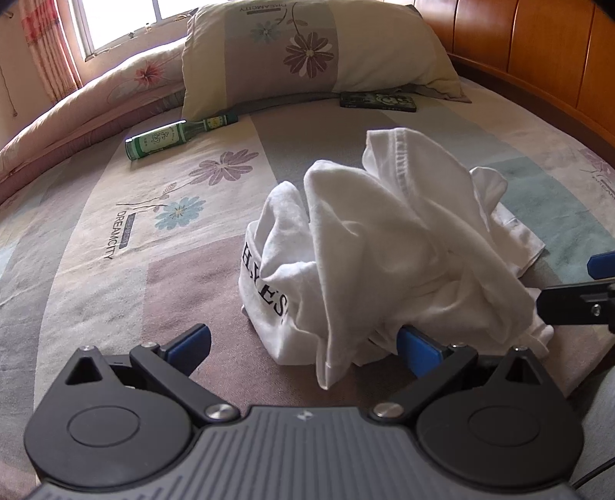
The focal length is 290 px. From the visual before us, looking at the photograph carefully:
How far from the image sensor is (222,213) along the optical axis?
0.331 meters

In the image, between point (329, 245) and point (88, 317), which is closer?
point (329, 245)

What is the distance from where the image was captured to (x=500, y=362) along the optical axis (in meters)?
0.075

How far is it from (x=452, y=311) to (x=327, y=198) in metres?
0.091

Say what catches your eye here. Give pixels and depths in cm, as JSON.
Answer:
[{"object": "rolled quilt", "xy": [96, 100], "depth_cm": 55.9}, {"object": "green bottle", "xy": [173, 139], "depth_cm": 49.0}, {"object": "patterned bedsheet", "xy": [115, 269], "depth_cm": 28.8}, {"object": "dark phone case", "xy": [379, 101], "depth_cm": 51.1}, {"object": "flowered pillow", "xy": [315, 50], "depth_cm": 47.7}, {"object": "crumpled white T-shirt", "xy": [384, 246], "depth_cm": 14.7}]

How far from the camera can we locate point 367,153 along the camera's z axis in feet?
0.550

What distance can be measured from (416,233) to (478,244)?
35mm

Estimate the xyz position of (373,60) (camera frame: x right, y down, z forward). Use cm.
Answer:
(14.9, -42.6, 49.4)

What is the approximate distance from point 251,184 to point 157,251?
14.9 centimetres

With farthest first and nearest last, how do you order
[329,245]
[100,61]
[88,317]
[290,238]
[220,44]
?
[100,61]
[220,44]
[88,317]
[290,238]
[329,245]

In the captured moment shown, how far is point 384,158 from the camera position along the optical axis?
153 mm

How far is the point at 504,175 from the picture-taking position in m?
0.322

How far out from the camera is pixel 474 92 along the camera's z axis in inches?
22.75

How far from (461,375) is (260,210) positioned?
0.284 metres

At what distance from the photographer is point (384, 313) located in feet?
0.493

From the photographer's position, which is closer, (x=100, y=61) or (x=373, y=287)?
(x=373, y=287)

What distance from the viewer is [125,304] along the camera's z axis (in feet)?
0.825

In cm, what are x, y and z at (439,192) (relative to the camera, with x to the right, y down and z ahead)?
(7.6, -3.8, 14.6)
